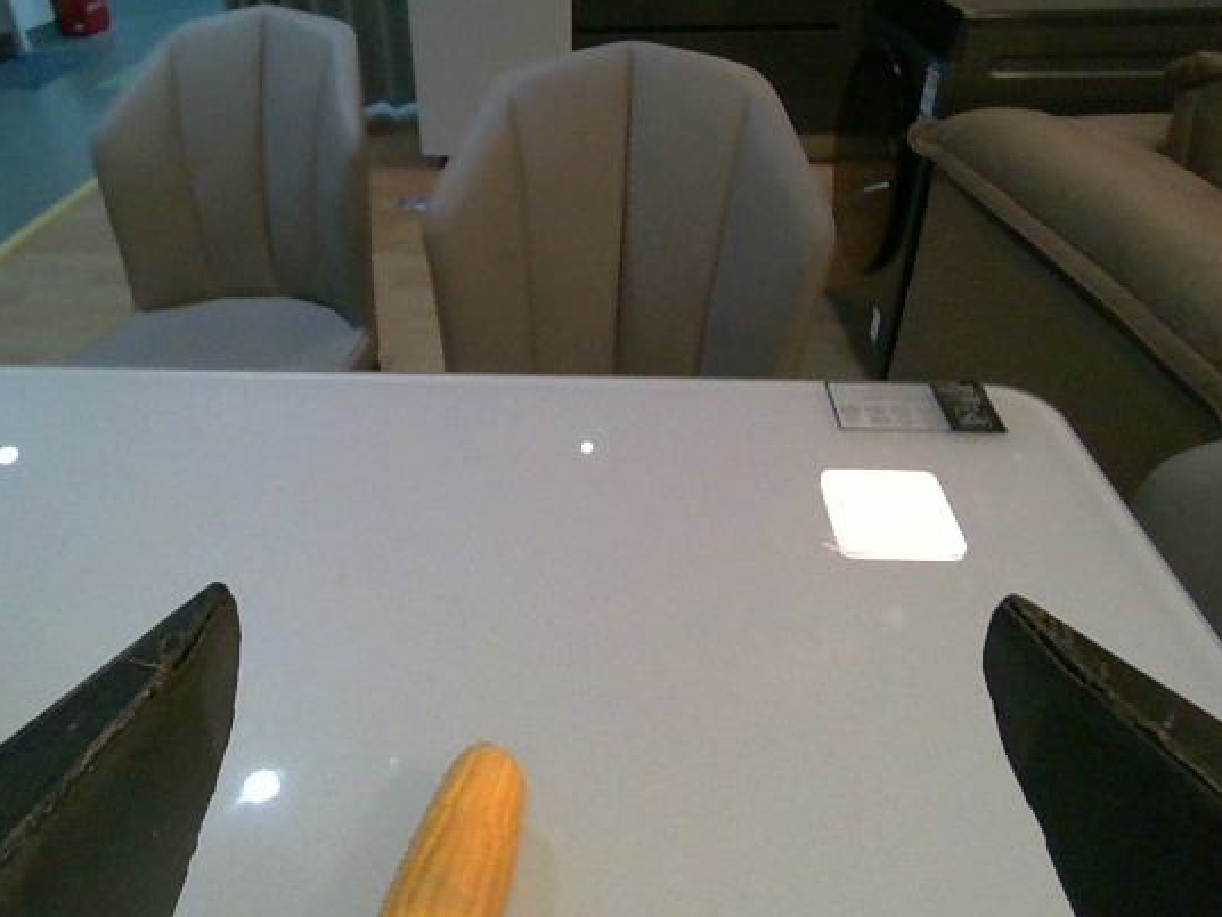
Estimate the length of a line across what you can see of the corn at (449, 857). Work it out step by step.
Physical size ≈ 4.5 cm
Endpoints: (412, 842), (508, 882)
Size in the image = √((508 − 412)² + (882 − 842)²) = 104 px
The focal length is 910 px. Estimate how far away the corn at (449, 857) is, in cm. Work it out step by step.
Depth = focal length × physical size / size in the image = 910 × 4.5 / 104 = 39.4 cm
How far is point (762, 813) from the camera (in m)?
0.457
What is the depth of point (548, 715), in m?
0.510
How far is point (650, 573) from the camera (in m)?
0.616
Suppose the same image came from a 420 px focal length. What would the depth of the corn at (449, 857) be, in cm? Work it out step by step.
Depth = focal length × physical size / size in the image = 420 × 4.5 / 104 = 18.2 cm
